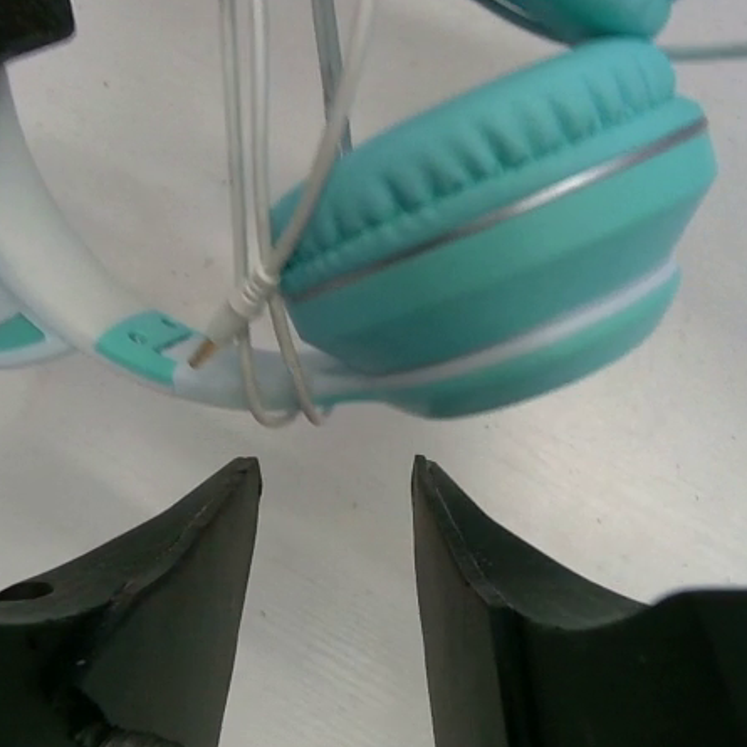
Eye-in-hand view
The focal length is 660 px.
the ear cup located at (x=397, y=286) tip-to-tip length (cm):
8.6
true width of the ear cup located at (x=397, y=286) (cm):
4.5
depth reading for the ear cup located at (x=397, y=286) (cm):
12.5
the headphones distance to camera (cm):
11.9
